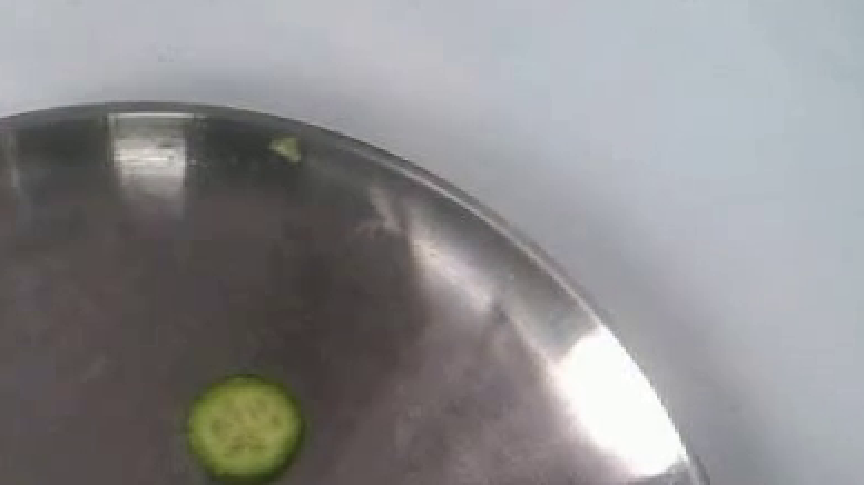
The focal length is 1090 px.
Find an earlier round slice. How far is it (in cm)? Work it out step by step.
Pixel: (243, 421)
Opposite edges: (188, 430), (303, 430)
Size in the image = 303 - 188 = 115 px
Actual size ≈ 2.7 cm
Distance from the camera = focal length × actual size / size in the image = 1090 × 2.7 / 115 = 25.6 cm
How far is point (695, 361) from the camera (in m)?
0.296
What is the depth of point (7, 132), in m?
0.251
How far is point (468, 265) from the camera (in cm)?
27.6
